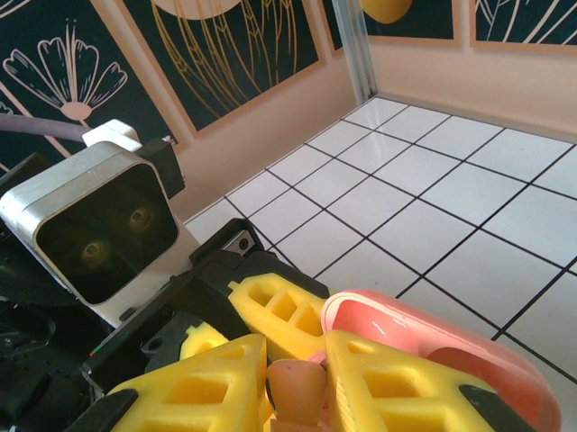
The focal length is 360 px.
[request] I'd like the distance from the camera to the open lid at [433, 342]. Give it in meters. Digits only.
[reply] 0.089
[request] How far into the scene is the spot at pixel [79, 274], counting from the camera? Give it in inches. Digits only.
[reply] 4.3
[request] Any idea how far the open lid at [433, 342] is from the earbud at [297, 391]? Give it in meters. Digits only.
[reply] 0.037
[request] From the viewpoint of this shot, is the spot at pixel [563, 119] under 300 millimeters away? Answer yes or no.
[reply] No.
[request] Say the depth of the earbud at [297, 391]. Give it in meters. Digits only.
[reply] 0.078
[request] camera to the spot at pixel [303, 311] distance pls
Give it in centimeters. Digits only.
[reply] 12.7
